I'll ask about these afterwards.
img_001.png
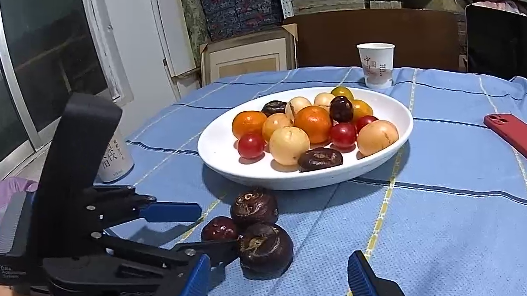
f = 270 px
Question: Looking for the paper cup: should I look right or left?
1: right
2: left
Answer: 1

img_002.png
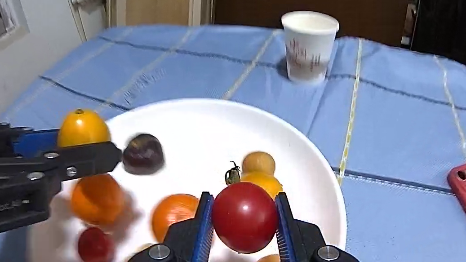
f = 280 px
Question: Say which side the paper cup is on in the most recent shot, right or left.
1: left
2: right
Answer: 2

